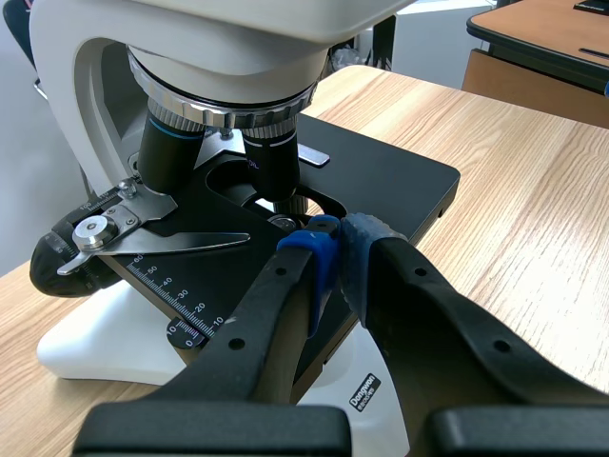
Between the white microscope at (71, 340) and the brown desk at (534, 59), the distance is 0.965 meters.
